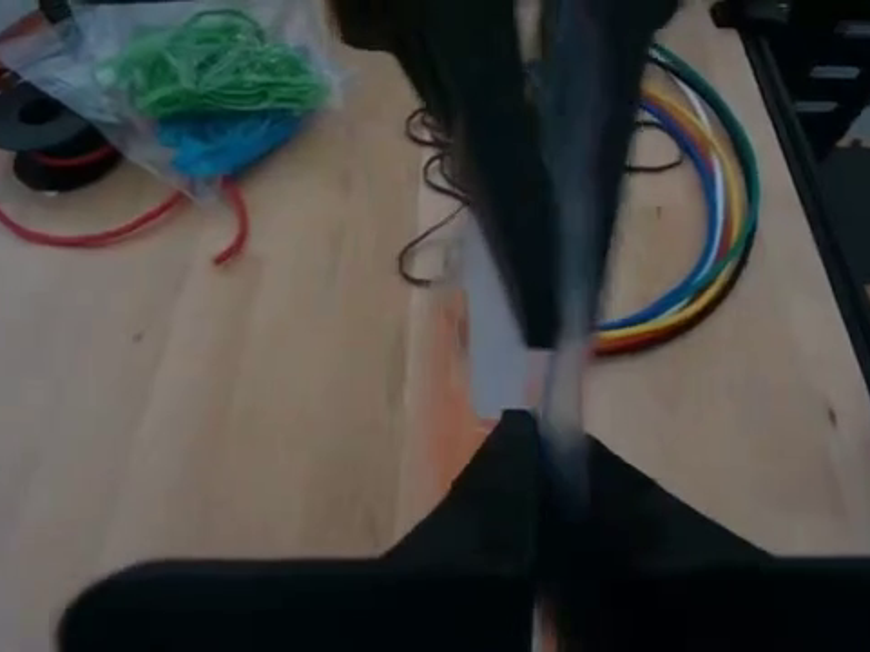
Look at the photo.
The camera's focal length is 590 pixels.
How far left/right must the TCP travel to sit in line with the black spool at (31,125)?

Left 0.284 meters.

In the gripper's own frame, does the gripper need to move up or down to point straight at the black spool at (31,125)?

Up.

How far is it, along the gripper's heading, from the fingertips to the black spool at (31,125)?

Roughly 0.270 meters.

